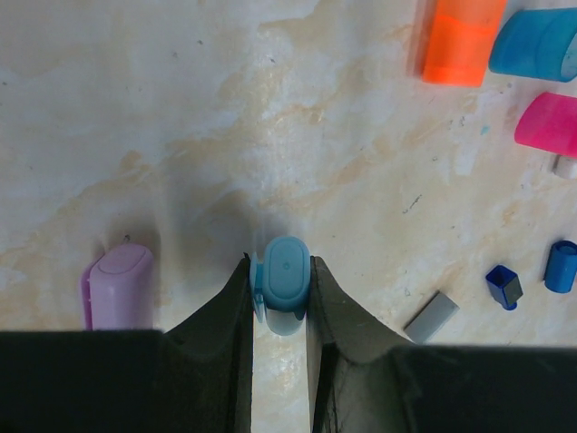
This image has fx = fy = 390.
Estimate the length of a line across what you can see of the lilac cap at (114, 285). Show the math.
True size ≈ 2.4 cm
Edge pixels: (80, 285), (152, 285)
Size in the image = 152 - 80 = 72 px
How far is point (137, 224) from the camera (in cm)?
12.7
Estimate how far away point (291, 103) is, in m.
0.133
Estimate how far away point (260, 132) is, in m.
0.132
